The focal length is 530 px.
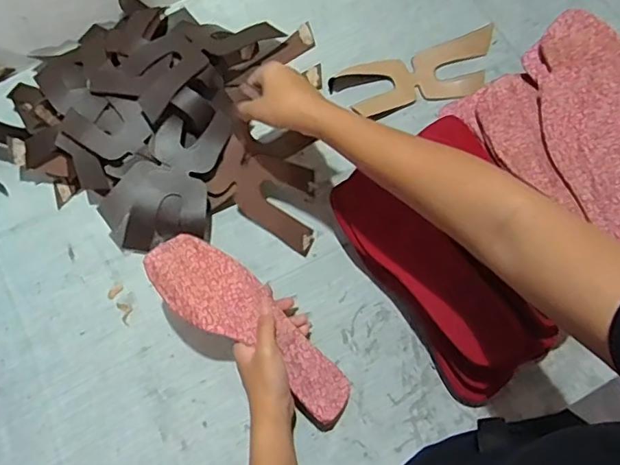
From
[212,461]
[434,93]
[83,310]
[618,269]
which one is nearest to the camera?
[618,269]

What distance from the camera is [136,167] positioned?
586 mm

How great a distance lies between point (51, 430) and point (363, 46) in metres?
0.583

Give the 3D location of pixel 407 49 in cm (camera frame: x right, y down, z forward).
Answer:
(12.7, -23.8, 68.1)

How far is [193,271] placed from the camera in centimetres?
52.5

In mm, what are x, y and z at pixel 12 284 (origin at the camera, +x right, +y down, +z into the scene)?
(-337, 59, 606)

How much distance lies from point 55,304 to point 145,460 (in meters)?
0.199

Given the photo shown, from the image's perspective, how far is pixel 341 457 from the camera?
0.532 meters

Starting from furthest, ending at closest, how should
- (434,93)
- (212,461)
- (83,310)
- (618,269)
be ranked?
(434,93)
(83,310)
(212,461)
(618,269)

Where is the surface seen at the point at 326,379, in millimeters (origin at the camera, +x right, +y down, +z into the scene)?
(17, 150, 538)

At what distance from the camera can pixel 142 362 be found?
1.876ft

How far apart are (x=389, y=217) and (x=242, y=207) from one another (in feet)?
0.603

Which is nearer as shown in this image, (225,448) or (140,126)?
(225,448)

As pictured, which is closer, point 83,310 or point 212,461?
point 212,461

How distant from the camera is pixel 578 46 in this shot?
0.575 meters

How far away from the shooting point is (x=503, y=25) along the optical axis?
0.685 meters

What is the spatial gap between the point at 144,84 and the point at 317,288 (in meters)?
0.303

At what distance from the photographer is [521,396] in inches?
21.54

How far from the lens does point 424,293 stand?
1.667 feet

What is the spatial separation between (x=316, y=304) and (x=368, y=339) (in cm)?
6.9

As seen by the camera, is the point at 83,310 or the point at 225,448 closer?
the point at 225,448

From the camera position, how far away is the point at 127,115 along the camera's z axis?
60.1cm

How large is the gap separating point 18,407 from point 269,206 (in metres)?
0.339
